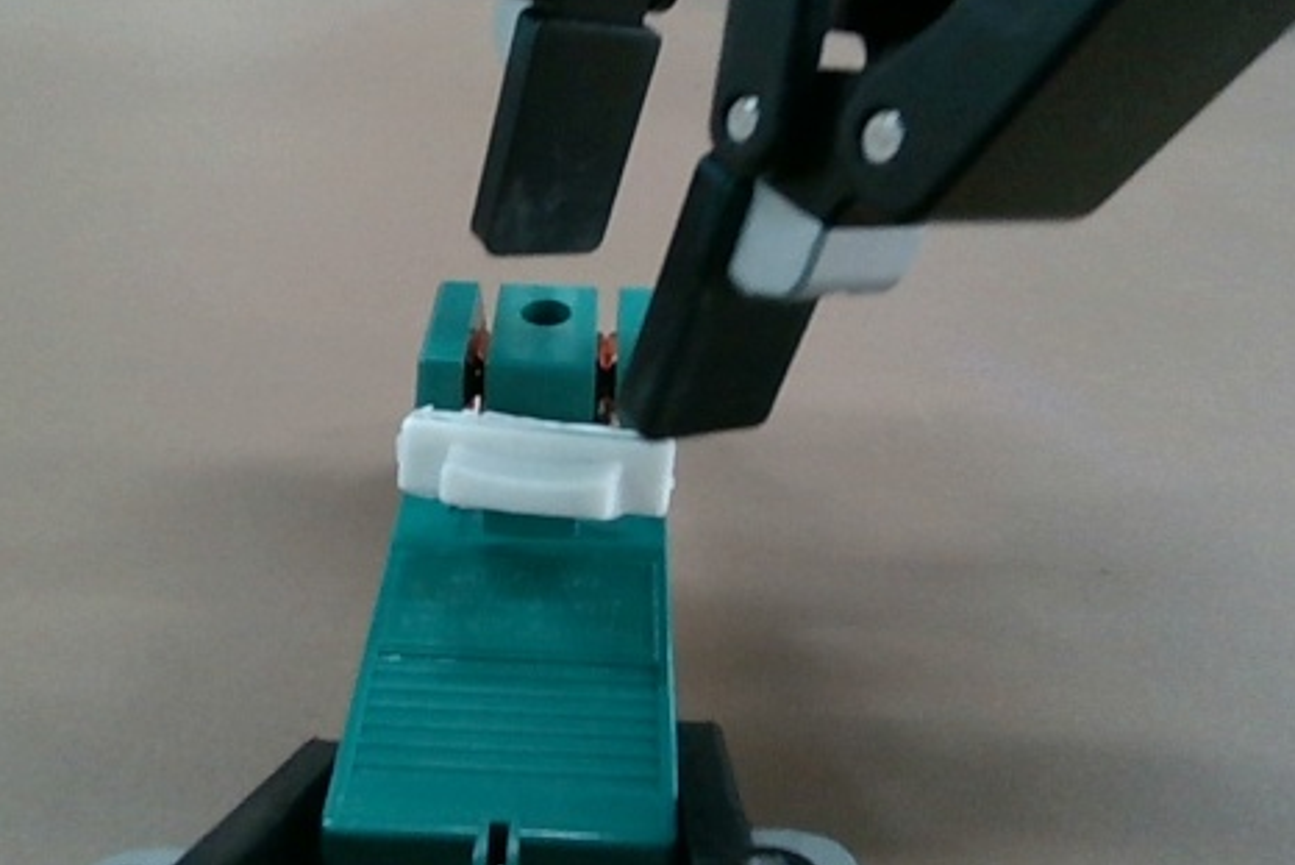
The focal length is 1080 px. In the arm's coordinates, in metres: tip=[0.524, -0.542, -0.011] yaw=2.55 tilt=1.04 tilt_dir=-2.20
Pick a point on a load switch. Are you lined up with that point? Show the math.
Load switch: at (515, 671)
Spot straight below the gripper: (508, 784)
Error right in the picture: about 0.002 m
Error up in the picture: about -0.006 m, after correcting for the viewing angle (in raw pixels, the point is above the landing spot)
Picture right, in the arm's axes = (cos(yaw), sin(yaw)) = (cos(2.55), sin(2.55)) = (-0.830, 0.558)
Picture up, in the arm's axes = (-sin(yaw), cos(yaw)) = (-0.558, -0.830)
Move = error right * picture right + error up * picture up = 0.002 * (-0.830, 0.558) + (-0.006) * (-0.558, -0.830) = (0.002, 0.006) m
Target = tip + move = (0.524, -0.542) + (0.002, 0.006) = (0.526, -0.536) m
Distance to move = sqrt(0.002^2 + 0.006^2) = 0.006 m
Lined up (within 0.02 m)? 0.006 < 0.02, so yes
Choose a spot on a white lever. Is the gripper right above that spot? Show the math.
White lever: at (534, 468)
Spot straight below the gripper: (508, 784)
Error right in the picture: about 0.003 m
Error up in the picture: about 0.010 m
Picture right, in the arm's axes = (cos(yaw), sin(yaw)) = (cos(2.55), sin(2.55)) = (-0.830, 0.558)
Picture up, in the arm's axes = (-sin(yaw), cos(yaw)) = (-0.558, -0.830)
Move = error right * picture right + error up * picture up = 0.003 * (-0.830, 0.558) + 0.010 * (-0.558, -0.830) = (-0.008, -0.007) m
Target = tip + move = (0.524, -0.542) + (-0.008, -0.007) = (0.516, -0.549) m
Distance to move = sqrt((-0.008)^2 + (-0.007)^2) = 0.011 m
Lined up (within 0.02 m)? 0.011 < 0.02, so yes
